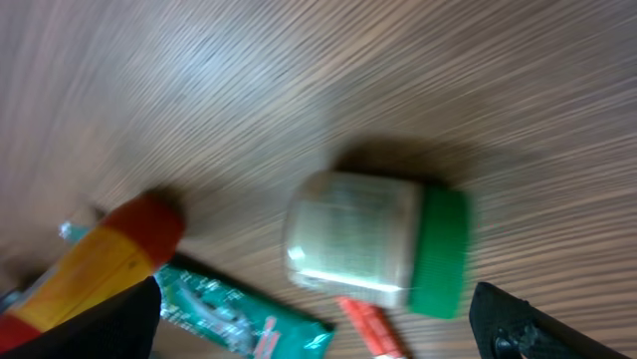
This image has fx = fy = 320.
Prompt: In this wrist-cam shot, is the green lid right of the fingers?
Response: yes

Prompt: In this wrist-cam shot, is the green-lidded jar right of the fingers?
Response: yes

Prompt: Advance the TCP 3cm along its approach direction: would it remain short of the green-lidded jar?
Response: yes

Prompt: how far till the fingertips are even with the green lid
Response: 5.4cm

